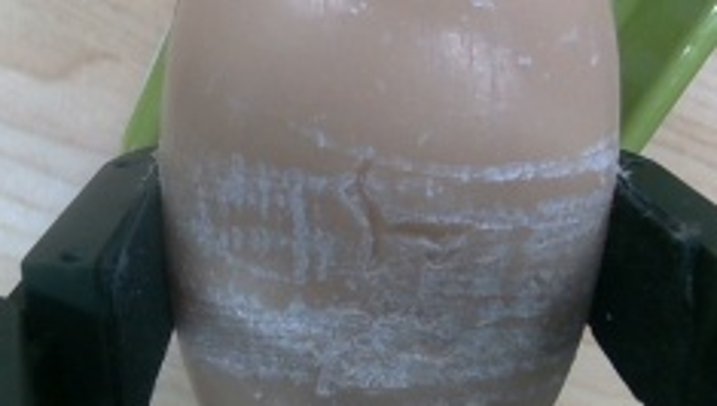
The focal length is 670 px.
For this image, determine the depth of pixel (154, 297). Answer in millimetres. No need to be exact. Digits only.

79

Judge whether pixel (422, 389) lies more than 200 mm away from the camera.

no

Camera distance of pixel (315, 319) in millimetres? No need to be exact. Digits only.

76

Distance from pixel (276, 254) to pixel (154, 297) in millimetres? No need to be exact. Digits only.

17

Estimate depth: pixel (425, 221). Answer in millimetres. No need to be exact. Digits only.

72

